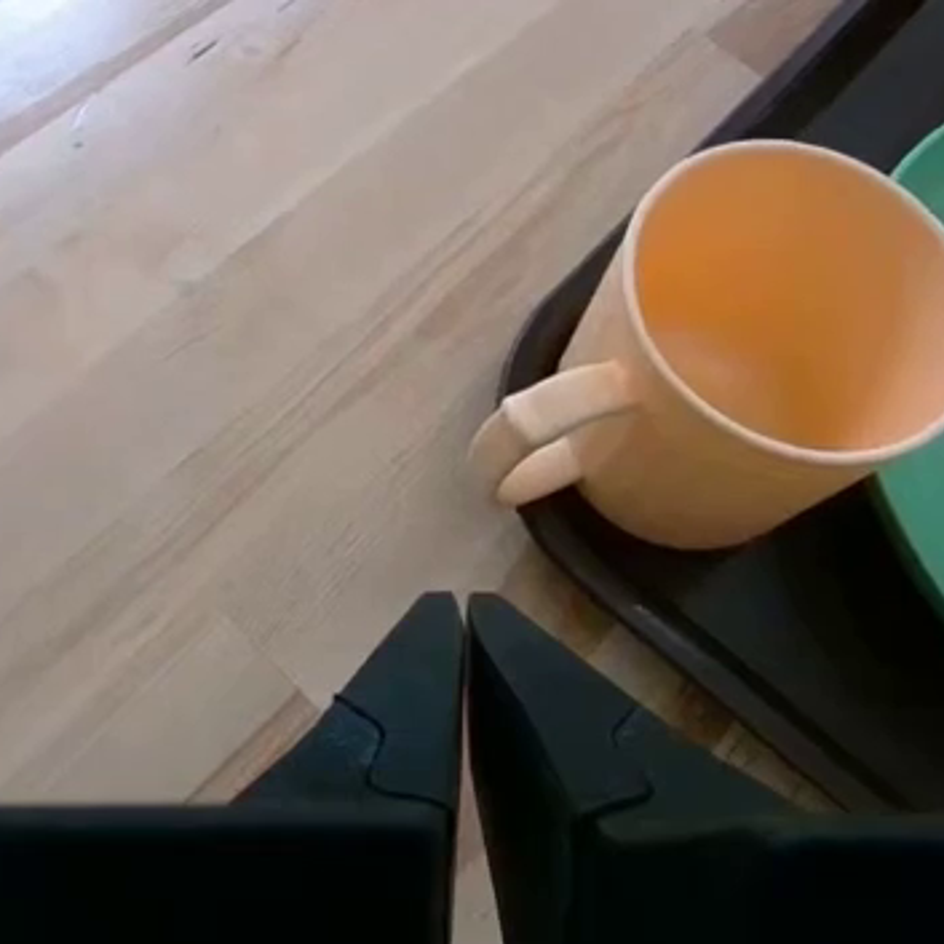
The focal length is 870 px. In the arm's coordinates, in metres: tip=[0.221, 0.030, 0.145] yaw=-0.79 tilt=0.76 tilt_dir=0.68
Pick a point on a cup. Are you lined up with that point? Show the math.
Cup: pixel (763, 338)
Going straight down, the gripper lands at: (378, 764)
Error right in the image ~ 0.115 m
Error up in the image ~ 0.124 m
Image right, in the arm's axes = (cos(yaw), sin(yaw)) = (cos(-0.79), sin(-0.79)) = (0.704, -0.710)
Image up, in the arm's axes = (-sin(yaw), cos(yaw)) = (0.710, 0.704)
Move = error right * image right + error up * image up = 0.115 * (0.704, -0.710) + 0.124 * (0.710, 0.704) = (0.169, 0.006) m
Goal = tip + move = (0.221, 0.030) + (0.169, 0.006) = (0.390, 0.036) m
Distance to move = sqrt(0.169**2 + 0.006**2) = 0.169 m
Lined up (within 0.02 m)? 0.169 >= 0.02, so no
